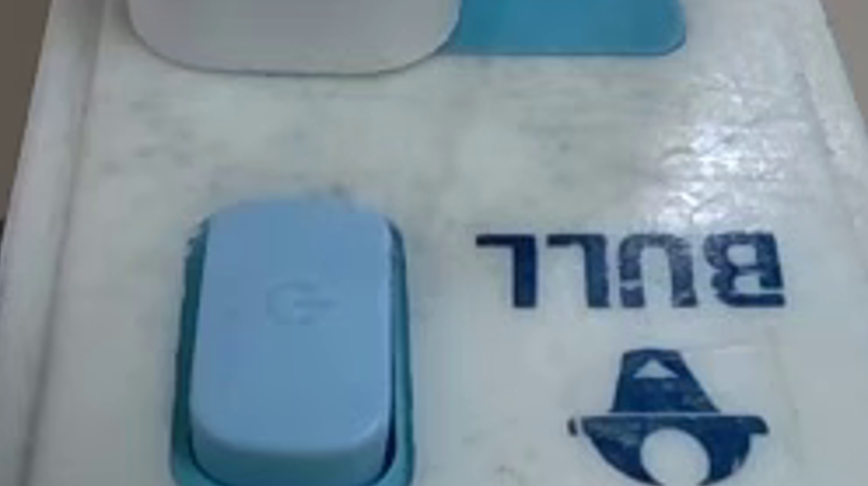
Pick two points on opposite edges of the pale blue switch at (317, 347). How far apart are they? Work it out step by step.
True size ~ 1.1 cm
Endpoints: (194, 347), (397, 347)
Size in pixels = 397 - 194 = 203 px
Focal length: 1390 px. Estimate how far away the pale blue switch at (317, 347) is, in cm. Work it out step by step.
Depth = focal length * true size / size in pixels = 1390 * 1.1 / 203 = 7.5 cm
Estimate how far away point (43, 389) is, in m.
0.078
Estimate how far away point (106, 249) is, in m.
0.085
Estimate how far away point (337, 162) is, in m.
0.091
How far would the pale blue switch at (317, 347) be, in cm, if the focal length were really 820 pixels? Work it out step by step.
Depth = focal length * true size / size in pixels = 820 * 1.1 / 203 = 4.4 cm
